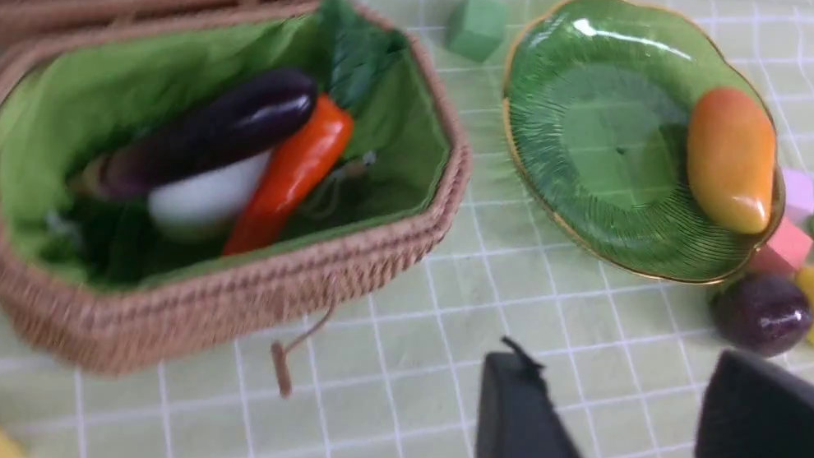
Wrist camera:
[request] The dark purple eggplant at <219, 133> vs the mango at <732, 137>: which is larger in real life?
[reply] The dark purple eggplant
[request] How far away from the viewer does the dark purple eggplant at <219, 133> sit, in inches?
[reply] 16 inches
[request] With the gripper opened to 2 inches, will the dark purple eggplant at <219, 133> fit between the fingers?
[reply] Yes
